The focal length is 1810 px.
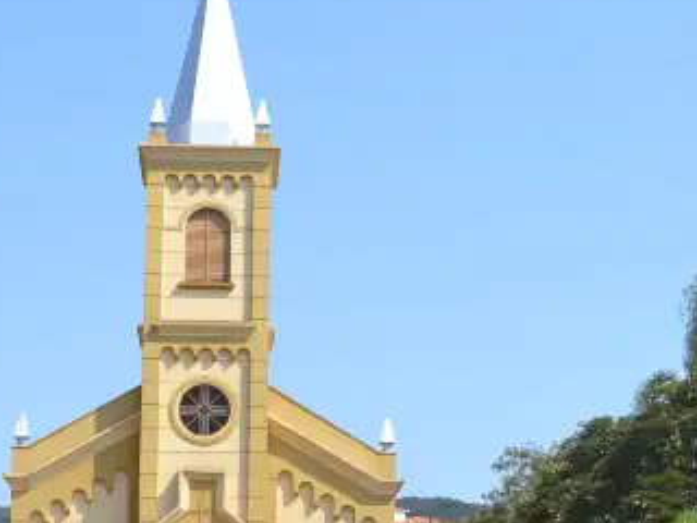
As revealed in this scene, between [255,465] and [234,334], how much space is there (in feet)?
9.48

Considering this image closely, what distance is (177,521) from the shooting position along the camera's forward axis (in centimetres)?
3789

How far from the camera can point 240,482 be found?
38435mm

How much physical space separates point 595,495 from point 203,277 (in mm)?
11766

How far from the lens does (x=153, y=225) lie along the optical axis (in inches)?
1556

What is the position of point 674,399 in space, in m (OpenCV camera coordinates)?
(8.26, 3.53, 46.56)

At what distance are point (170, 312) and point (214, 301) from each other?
0.98m

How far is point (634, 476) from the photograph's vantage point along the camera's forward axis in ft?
145

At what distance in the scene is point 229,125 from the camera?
40487 mm

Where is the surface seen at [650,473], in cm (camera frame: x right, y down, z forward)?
(731, 516, 4433)

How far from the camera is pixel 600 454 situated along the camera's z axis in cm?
4686

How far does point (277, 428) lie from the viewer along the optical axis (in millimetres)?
38964

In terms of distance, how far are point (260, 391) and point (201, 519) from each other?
3088mm

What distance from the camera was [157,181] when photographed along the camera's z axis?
39.7 meters

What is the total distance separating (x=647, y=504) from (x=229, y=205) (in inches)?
474

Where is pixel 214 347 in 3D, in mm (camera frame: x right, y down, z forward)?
(-2900, 1860, 39135)

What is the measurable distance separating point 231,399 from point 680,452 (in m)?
12.1

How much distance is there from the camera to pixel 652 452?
44.9 metres
